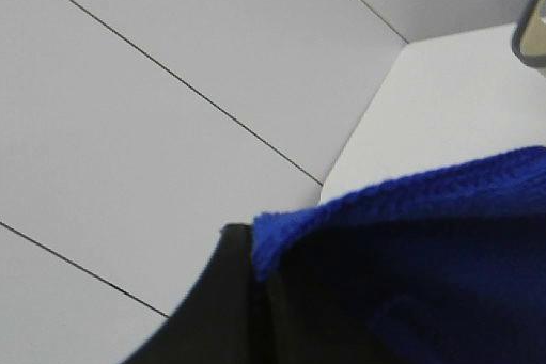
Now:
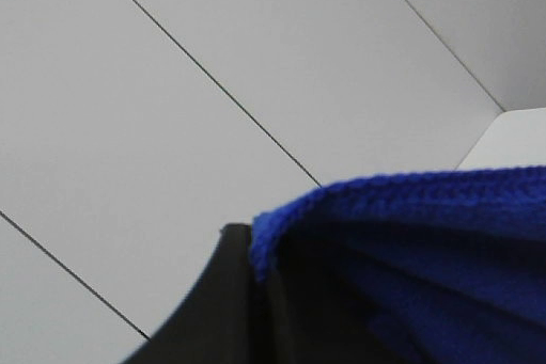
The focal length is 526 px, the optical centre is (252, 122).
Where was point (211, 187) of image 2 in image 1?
[158, 150]
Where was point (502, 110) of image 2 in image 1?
[406, 42]
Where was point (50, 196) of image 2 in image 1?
[13, 181]
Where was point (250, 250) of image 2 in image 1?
on the gripper
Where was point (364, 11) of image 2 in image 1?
out of view
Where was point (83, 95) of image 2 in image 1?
[26, 85]
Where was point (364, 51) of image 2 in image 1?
[280, 6]
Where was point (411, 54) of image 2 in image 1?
[323, 3]
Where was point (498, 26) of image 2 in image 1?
out of view
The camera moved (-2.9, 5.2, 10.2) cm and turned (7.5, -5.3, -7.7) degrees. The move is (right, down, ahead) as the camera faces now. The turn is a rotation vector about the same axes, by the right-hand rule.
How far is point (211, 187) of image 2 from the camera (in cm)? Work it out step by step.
Same point in image 1: (158, 150)
Lens distortion: small
Corrected for the turn = (158, 150) rotated by (-7.5, 5.3, 7.7) degrees = (199, 209)
Parallax in y = 209 - 187 = 22 px
Pixels from centre = 209 - 122 = 87 px
Depth = (focal length * move down - pixels from centre * move ahead) / parallax = (526 * 5.2 - 87 * 10.2) / 22 = (2735.2 - 887.4) / 22 = 1847.8 / 22 = 84.0 cm
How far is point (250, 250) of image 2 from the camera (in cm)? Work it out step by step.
Same point in image 1: it moves with the camera, so can't triangulate
Depth by eye ≈ 10.2 cm
